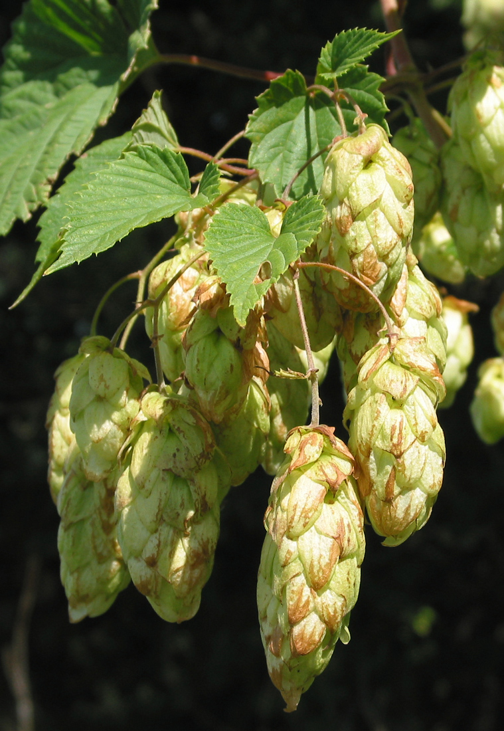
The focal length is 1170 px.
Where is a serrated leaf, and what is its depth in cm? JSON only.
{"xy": [125, 201], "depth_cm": 21.2}
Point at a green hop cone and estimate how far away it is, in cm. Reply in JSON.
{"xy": [309, 560], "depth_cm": 18.1}
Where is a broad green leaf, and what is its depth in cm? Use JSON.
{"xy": [61, 203], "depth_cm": 23.6}
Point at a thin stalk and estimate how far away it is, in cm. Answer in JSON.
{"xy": [309, 356], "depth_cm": 19.4}
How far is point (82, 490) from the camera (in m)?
0.218
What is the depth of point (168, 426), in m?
0.200
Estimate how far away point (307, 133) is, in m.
0.233
